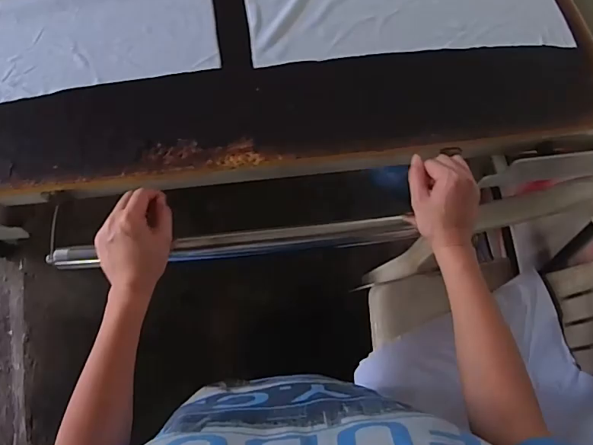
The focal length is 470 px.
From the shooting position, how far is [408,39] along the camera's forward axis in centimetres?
62.6

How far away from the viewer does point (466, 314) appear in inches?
18.35

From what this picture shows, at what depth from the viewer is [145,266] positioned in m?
0.477

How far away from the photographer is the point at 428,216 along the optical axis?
0.521 metres

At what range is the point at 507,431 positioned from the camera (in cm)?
35.1

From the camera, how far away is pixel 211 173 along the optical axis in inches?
21.64

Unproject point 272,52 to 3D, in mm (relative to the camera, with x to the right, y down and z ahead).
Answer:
(-28, -228, 602)

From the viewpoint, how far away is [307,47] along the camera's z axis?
23.80 inches

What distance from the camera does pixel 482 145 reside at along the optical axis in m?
0.624

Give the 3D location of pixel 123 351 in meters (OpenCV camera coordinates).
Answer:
(-0.171, 0.134, 0.442)

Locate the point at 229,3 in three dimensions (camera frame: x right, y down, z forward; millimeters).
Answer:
(-89, -318, 626)

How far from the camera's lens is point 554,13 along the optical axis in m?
0.667
